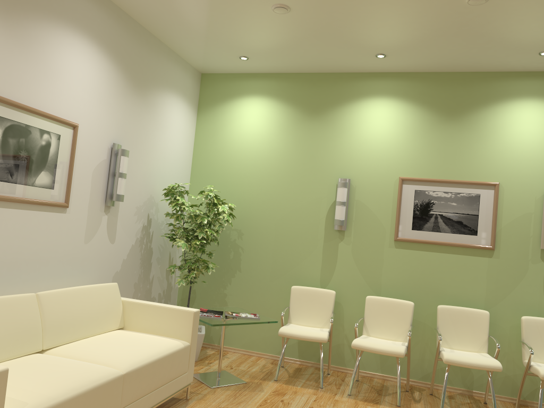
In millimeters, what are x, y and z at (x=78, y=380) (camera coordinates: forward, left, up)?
(2668, 1094, -997)

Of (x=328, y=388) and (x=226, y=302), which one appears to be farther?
(x=226, y=302)

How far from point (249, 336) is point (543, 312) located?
309cm

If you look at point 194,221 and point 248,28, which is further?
point 194,221

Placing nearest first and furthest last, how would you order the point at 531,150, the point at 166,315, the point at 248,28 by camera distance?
the point at 166,315, the point at 248,28, the point at 531,150

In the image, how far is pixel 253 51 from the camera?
16.6 feet

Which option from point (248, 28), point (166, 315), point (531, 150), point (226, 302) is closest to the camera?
point (166, 315)

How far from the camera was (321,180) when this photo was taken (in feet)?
17.7

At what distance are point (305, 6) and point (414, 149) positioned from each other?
2.03 meters

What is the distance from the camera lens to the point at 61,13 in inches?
143

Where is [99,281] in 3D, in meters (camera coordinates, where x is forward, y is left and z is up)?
(4.33, 1.58, -0.71)

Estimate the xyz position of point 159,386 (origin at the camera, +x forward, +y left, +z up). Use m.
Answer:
(3.39, 0.81, -1.31)

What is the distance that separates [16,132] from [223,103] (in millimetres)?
2889

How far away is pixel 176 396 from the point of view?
13.0 ft

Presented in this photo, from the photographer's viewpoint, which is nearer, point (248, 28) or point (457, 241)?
point (248, 28)

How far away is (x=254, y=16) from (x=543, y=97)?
3041mm

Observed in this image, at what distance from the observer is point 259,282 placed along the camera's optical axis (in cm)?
551

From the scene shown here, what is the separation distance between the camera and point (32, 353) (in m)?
3.06

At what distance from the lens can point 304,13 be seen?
4.07 m

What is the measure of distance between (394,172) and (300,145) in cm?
112

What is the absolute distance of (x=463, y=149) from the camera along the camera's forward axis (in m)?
4.98

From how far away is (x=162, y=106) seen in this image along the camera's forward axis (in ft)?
16.8

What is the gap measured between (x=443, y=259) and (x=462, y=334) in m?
0.77
